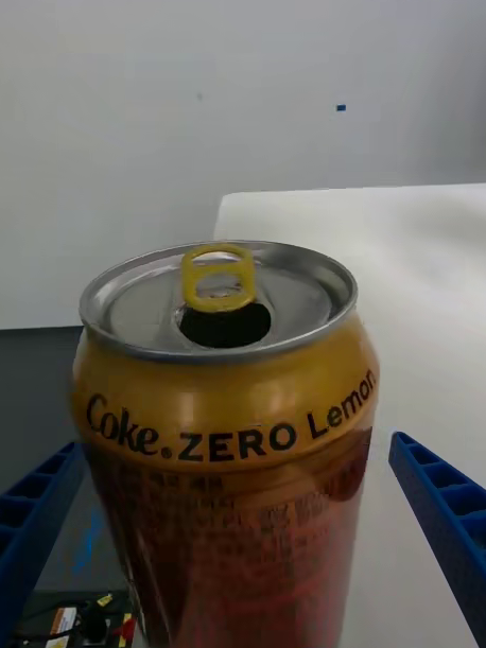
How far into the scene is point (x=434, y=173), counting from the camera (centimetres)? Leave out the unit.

160.0

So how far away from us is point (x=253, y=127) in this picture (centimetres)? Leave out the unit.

147.9

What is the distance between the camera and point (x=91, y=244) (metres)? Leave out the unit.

1.688

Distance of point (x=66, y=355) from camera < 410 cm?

Yes

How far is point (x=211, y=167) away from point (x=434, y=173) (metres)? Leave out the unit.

0.853

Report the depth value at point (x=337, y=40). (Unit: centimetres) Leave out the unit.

135.9

